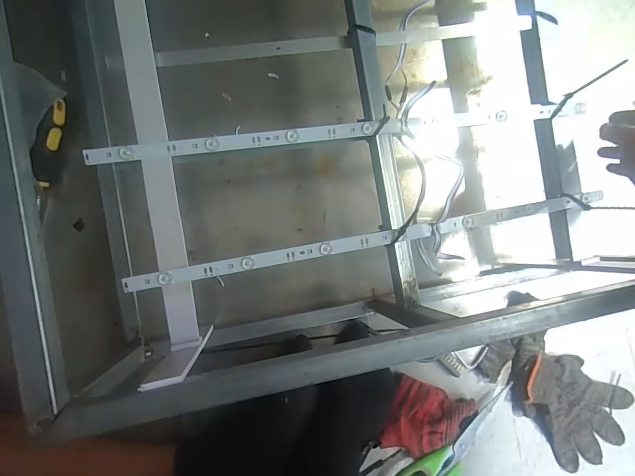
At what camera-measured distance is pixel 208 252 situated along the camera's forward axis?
456 millimetres

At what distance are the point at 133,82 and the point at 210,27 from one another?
0.17 meters

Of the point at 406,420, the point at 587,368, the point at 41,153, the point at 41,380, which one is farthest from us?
the point at 587,368

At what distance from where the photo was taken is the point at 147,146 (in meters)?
0.34

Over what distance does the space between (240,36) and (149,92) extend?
180mm

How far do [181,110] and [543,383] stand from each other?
1.887 ft

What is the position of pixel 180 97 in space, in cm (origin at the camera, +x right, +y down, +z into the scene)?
(-16.1, -16.6, 43.5)

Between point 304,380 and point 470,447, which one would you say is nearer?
point 304,380

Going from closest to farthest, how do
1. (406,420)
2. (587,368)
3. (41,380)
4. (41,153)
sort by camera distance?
1. (41,380)
2. (41,153)
3. (406,420)
4. (587,368)

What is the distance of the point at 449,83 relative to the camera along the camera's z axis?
1.666 ft

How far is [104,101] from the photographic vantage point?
0.42m

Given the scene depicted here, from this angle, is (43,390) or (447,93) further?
(447,93)

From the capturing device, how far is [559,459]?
1.686 feet

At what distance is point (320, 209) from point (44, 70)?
35.5 cm

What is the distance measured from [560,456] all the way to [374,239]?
0.43m

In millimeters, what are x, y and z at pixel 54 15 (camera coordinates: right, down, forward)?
(-299, -253, 421)

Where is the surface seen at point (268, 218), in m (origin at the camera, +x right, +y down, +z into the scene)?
(-0.062, -0.025, 0.473)

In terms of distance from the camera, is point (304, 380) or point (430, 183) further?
point (430, 183)

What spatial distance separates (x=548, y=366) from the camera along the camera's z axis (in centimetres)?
49.1

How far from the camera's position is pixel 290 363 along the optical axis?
10.73 inches

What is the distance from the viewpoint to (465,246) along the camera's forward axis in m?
0.52

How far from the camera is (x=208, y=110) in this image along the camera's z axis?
454 millimetres

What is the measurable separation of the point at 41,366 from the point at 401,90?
41.5 cm
